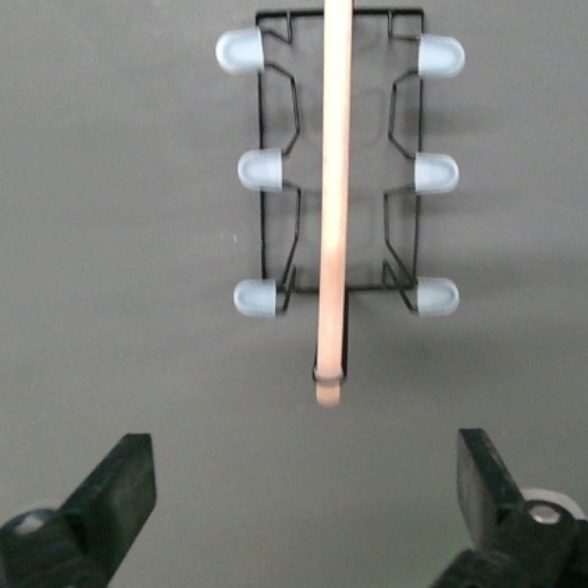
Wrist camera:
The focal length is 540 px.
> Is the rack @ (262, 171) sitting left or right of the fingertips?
left
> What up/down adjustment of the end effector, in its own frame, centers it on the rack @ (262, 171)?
0.101 m up
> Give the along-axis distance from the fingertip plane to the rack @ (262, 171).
0.142 m
